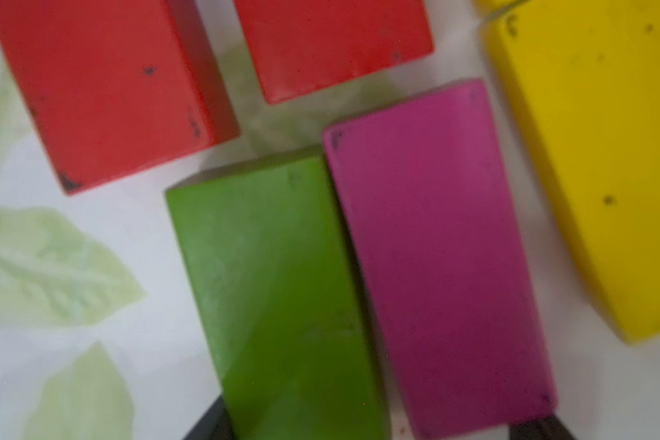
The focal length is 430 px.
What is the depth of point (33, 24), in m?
0.073
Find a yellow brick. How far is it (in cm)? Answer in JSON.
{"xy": [604, 56], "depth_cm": 6.9}
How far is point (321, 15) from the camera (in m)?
0.069
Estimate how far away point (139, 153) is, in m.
0.076
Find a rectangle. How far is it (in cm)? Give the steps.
Pixel: (418, 170)
Edges: (366, 285), (522, 244)
Span in pixels = sqrt((522 - 366)^2 + (285 - 244)^2) = 161 px
True span: about 2.8 cm
Depth = focal length * true span / span in pixels = 430 * 2.8 / 161 = 7.5 cm
